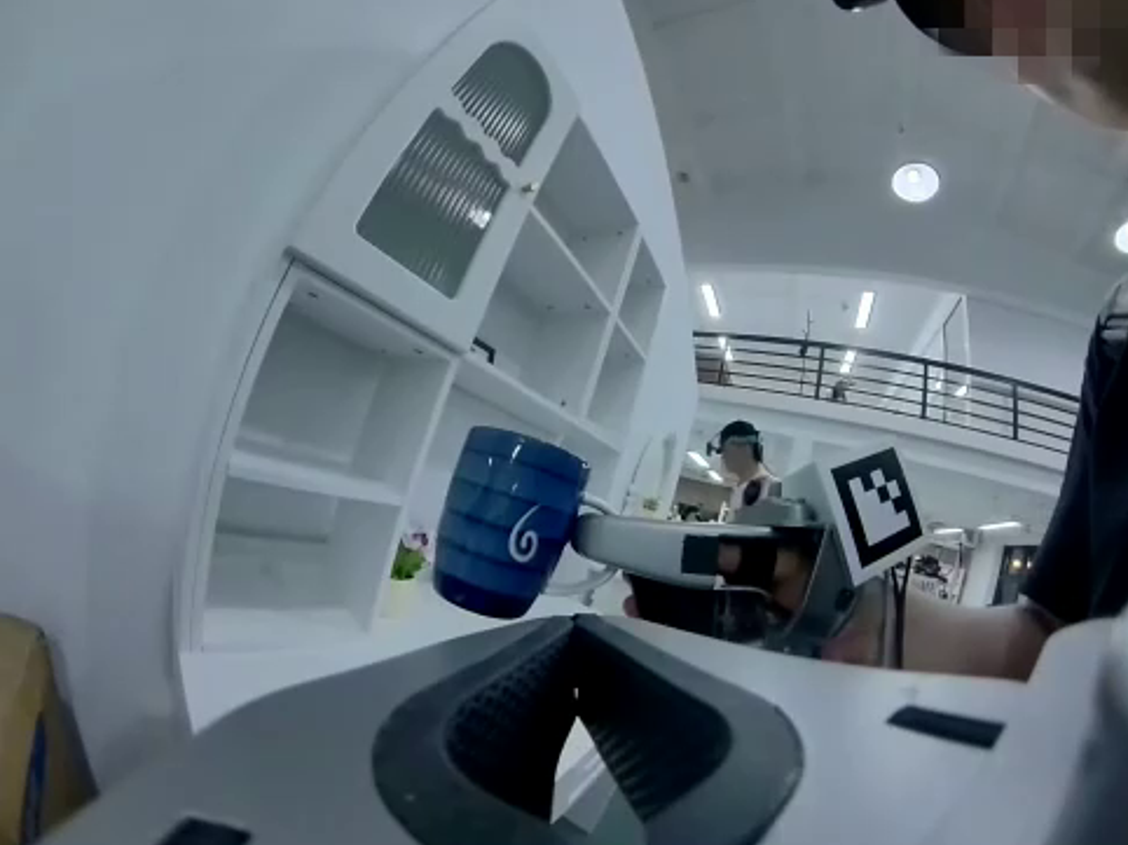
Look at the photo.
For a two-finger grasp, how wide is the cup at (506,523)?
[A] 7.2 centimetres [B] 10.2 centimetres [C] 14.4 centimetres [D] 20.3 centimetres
[A] 7.2 centimetres
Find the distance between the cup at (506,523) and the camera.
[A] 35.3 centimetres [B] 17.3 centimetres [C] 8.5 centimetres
[B] 17.3 centimetres
